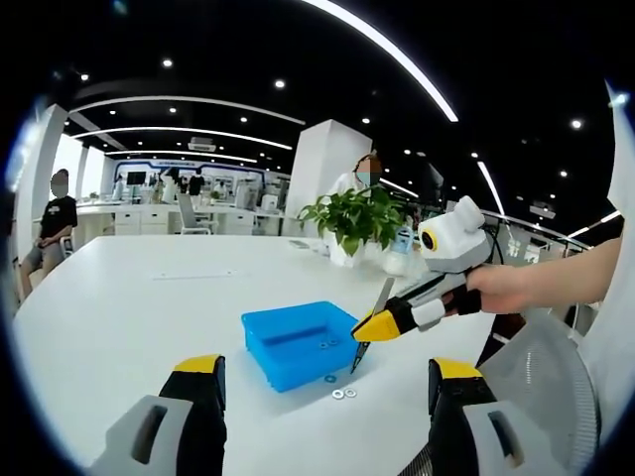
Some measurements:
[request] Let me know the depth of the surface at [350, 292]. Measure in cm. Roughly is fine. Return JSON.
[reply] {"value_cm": 59}
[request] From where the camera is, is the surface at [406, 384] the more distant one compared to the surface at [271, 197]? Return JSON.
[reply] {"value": false}
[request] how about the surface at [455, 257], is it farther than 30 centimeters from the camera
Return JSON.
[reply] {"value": false}
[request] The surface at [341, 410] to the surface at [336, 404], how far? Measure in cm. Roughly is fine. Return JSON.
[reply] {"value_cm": 1}
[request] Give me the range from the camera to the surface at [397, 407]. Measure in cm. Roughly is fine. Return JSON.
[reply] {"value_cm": 21}
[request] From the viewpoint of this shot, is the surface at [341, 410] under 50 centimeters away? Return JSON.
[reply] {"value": true}
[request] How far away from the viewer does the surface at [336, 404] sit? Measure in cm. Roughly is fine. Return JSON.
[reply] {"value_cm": 22}
